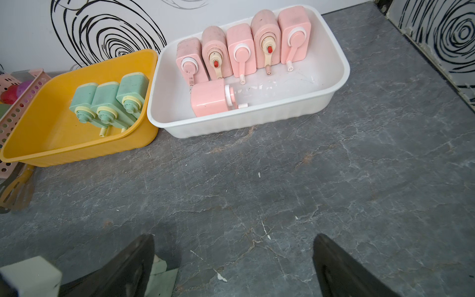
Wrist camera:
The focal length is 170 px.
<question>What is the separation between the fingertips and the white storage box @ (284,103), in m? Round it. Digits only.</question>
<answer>0.21</answer>
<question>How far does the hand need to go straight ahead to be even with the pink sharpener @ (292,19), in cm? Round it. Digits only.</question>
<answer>33</answer>
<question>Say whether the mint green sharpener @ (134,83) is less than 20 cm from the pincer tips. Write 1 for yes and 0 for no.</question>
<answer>0</answer>
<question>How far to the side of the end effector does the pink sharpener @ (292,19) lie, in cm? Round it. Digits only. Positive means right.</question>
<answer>11</answer>
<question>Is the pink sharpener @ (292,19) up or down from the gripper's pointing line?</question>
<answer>up</answer>
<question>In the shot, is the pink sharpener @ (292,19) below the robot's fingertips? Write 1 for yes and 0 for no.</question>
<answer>0</answer>
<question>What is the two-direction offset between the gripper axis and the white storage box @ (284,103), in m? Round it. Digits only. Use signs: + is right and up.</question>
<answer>[0.08, 0.03]</answer>
